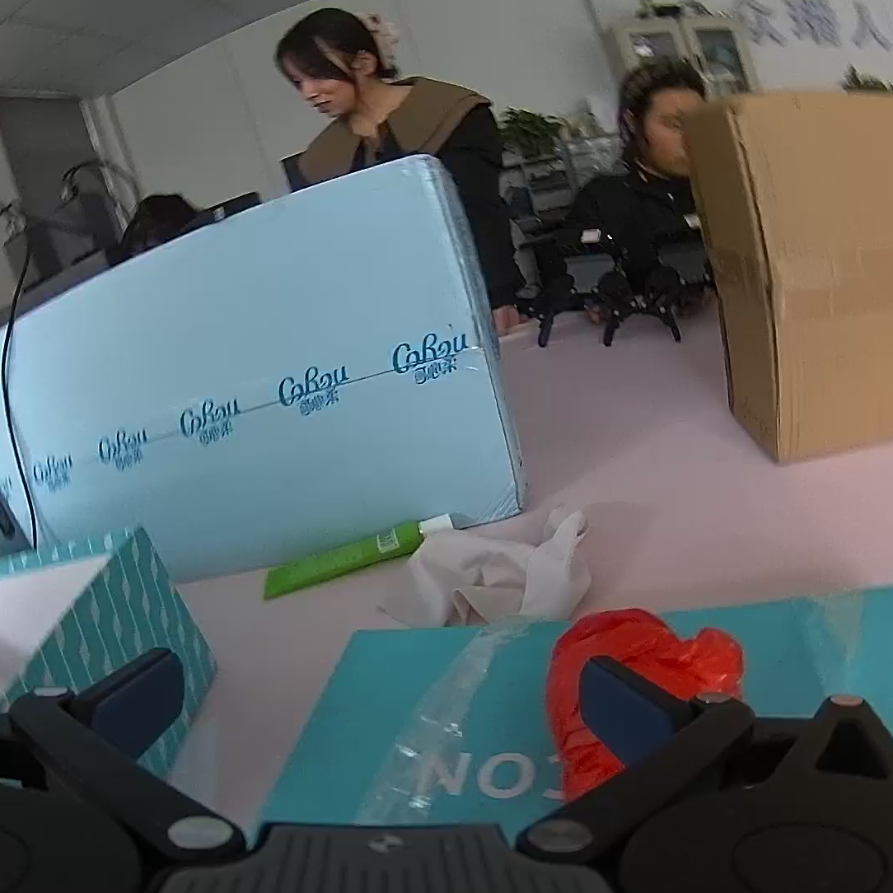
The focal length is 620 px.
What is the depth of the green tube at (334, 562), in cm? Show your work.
Actual span: about 15.3 cm
Opposite edges: (265, 586), (451, 524)
Span in pixels = sqrt((451 - 265)^2 + (586 - 524)^2) = 196 px
Distance from the camera = focal length * actual span / span in pixels = 620 * 15.3 / 196 = 48.4 cm
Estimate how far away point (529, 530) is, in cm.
43.8
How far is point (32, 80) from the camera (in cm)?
253.4
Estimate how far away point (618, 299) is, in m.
0.776
